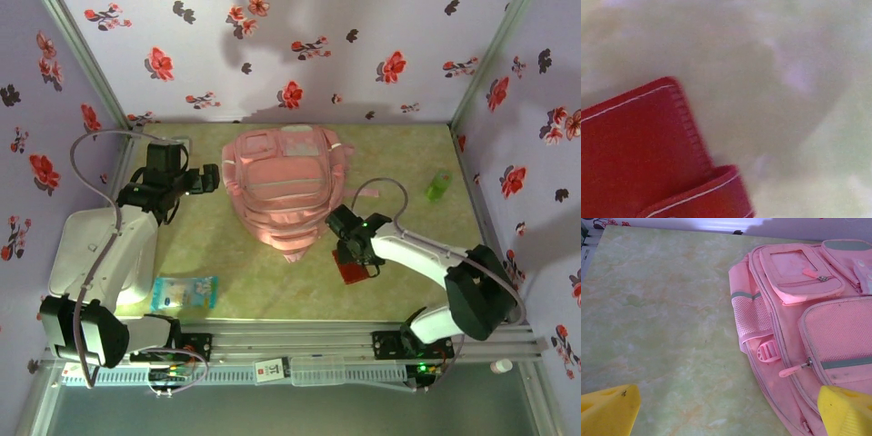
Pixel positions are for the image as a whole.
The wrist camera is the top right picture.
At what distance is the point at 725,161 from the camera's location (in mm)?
135

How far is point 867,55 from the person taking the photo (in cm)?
14.5

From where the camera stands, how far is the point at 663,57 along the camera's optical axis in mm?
125

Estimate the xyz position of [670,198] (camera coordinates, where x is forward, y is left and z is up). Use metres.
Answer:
(0.115, 0.020, -0.032)

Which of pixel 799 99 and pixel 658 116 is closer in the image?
pixel 658 116

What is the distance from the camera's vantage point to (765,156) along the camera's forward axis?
13.8 centimetres

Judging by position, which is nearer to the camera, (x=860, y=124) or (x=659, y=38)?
(x=659, y=38)

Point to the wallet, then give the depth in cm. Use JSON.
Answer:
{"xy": [611, 196], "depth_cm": 11.2}

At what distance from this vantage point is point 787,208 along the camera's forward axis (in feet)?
0.468

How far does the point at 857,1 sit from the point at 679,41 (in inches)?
2.98

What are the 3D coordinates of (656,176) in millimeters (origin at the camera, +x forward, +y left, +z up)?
(116, 26, -24)

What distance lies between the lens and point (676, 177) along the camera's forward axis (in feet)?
0.388

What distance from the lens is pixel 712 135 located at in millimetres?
132

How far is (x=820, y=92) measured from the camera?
0.464ft

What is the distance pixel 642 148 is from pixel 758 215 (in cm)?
6.0

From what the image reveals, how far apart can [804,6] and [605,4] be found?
0.078 m

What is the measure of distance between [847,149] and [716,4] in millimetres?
83
